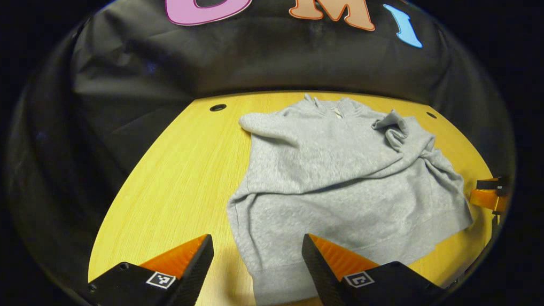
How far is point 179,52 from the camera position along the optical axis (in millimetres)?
401

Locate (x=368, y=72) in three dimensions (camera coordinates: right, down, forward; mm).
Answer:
(358, -342, 490)

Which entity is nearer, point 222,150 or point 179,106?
point 222,150

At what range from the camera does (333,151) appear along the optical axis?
22.8cm

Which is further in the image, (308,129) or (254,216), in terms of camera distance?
(308,129)

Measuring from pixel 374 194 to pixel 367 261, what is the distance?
0.152 m

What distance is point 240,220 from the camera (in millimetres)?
183

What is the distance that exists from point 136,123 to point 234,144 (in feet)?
1.561

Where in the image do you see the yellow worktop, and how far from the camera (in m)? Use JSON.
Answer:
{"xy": [172, 186], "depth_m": 0.247}

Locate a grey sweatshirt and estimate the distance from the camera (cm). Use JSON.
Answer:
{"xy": [343, 186], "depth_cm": 22.2}

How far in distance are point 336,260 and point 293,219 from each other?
3.88 inches

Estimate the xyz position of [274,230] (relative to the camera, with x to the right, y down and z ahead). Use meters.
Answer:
(0.004, 0.099, 0.173)

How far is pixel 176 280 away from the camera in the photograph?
0.174ft

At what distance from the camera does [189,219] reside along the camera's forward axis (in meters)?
0.198

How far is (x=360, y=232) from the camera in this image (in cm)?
16.2

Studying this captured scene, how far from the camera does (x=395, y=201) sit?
18.9cm

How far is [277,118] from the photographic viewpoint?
333mm

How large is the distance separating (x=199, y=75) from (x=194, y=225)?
0.532 meters

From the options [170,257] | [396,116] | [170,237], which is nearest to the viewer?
[170,257]
